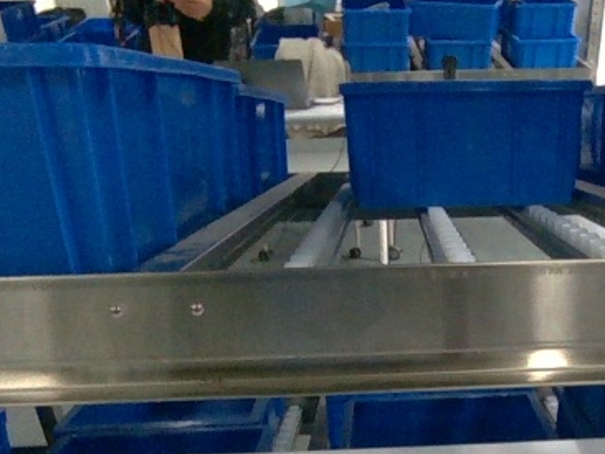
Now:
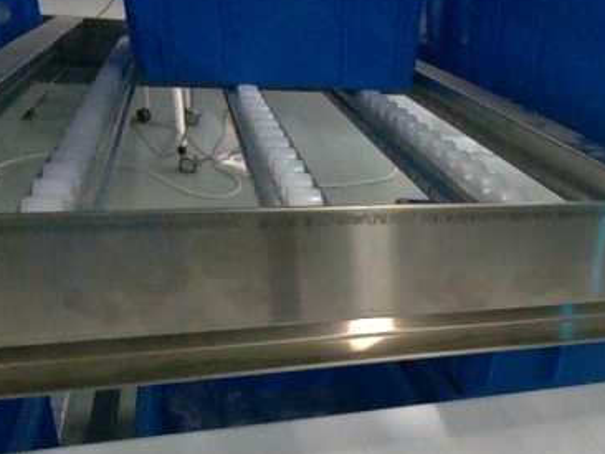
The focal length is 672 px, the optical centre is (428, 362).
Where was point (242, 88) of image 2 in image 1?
[431, 209]
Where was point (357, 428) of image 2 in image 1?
[507, 453]
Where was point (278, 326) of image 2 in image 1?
[446, 354]
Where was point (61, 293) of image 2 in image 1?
[300, 321]
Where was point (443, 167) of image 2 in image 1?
[585, 251]
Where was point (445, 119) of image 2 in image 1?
[598, 224]
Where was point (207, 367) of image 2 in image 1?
[391, 383]
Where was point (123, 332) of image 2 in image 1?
[336, 352]
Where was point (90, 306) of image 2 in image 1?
[317, 331]
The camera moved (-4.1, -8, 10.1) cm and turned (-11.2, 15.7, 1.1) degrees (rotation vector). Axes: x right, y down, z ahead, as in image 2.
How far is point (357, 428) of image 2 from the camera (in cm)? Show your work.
Match in image 1: (507, 453)
Lens distortion: small
Corrected for the turn = (507, 453) rotated by (11.2, -15.7, -1.1) degrees = (322, 321)
Shift in y = 321 - 428 = -107 px
Pixels from centre = 321 - 362 = -41 px
Depth = (focal length × move down - pixels from centre × move ahead) / shift = (672 × (-8) - (-41) × 10.1) / (-107) = (-5376 - (-414.1)) / (-107) = -4961.9 / (-107) = 46.4 cm
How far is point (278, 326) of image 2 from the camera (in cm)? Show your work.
Match in image 1: (446, 354)
Lens distortion: small
Corrected for the turn = (446, 354) rotated by (11.2, -15.7, -1.1) degrees = (255, 219)
Shift in y = 219 - 326 = -107 px
Pixels from centre = 219 - 362 = -143 px
Depth = (focal length × move down - pixels from centre × move ahead) / shift = (672 × (-8) - (-143) × 10.1) / (-107) = (-5376 - (-1444.3)) / (-107) = -3931.7 / (-107) = 36.7 cm
